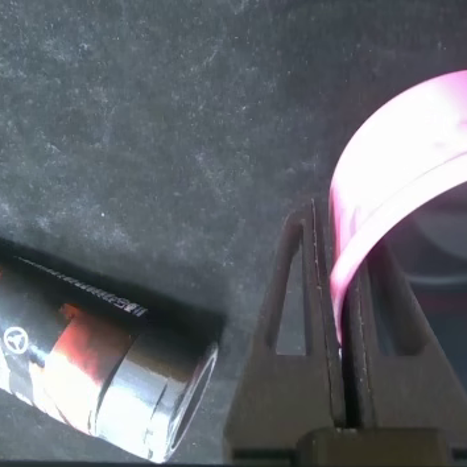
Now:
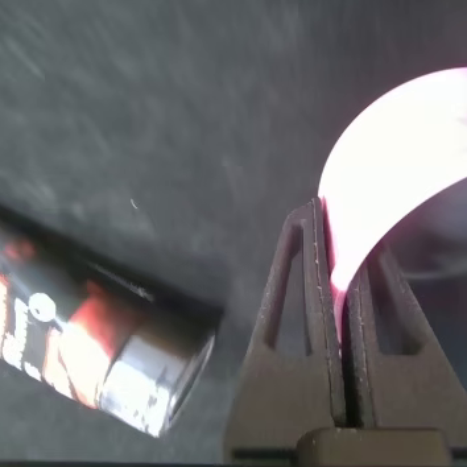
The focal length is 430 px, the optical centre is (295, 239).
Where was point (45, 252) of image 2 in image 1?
[16, 274]
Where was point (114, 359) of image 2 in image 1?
[104, 387]
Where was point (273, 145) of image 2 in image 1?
[258, 133]
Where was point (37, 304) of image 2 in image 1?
[11, 338]
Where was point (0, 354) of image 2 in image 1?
out of view
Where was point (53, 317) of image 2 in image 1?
[31, 350]
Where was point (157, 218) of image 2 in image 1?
[135, 226]
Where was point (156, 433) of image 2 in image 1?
[160, 460]
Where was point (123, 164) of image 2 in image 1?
[83, 169]
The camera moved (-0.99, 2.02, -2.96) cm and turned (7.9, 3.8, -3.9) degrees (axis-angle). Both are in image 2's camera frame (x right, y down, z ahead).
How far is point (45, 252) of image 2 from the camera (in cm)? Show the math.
In image 1: (16, 274)
Lens distortion: small
With the camera's turn undone = (16, 274) rotated by (-7.9, -3.8, 3.9) degrees = (-36, 316)
Parallax in x = -36 - 45 = -81 px
Pixels from centre = -36 - 295 = -331 px
Depth = (focal length * move right - pixels from centre * move ahead) / parallax = (430 * (-0.99) - (-331) * (-2.96)) / (-81) = (-425.7 - 979.76) / (-81) = -1405.46 / (-81) = 17.4 cm
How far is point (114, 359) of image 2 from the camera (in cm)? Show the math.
In image 1: (104, 387)
Lens distortion: small
With the camera's turn undone = (104, 387) rotated by (-7.9, -3.8, 3.9) degrees = (43, 448)
Parallax in y = 448 - 359 = 89 px
Pixels from centre = 448 - 239 = 209 px
Depth = (focal length * move down - pixels from centre * move ahead) / parallax = (430 * 2.02 - 209 * (-2.96)) / 89 = (868.6 - (-618.64)) / 89 = 1487.24 / 89 = 16.7 cm
